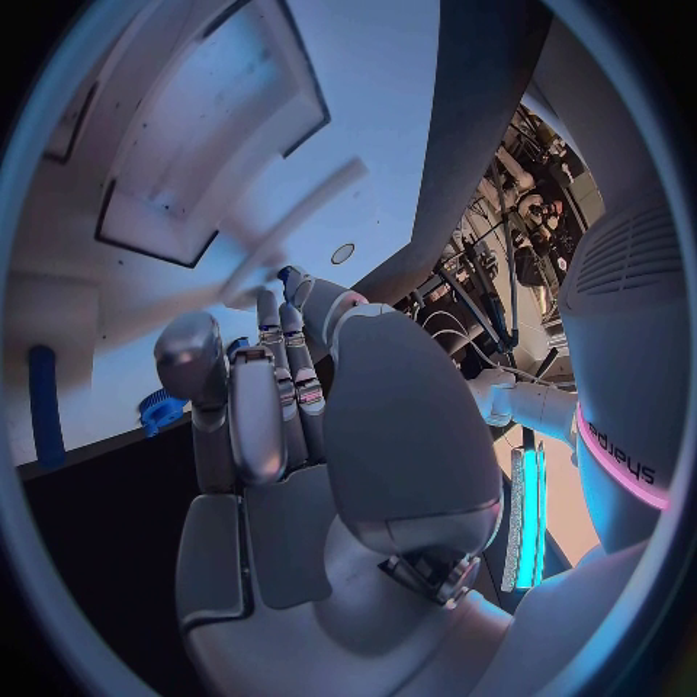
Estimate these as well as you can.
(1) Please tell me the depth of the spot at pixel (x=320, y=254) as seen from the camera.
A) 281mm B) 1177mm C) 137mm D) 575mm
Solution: C
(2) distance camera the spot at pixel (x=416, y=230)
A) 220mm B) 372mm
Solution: A
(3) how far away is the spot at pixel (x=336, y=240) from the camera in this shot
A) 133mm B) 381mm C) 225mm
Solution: A
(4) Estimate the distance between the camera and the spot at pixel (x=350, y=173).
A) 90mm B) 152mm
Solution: A
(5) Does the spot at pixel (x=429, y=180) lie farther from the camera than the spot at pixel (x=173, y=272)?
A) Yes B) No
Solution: A
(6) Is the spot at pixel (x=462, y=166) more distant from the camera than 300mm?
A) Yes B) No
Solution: B
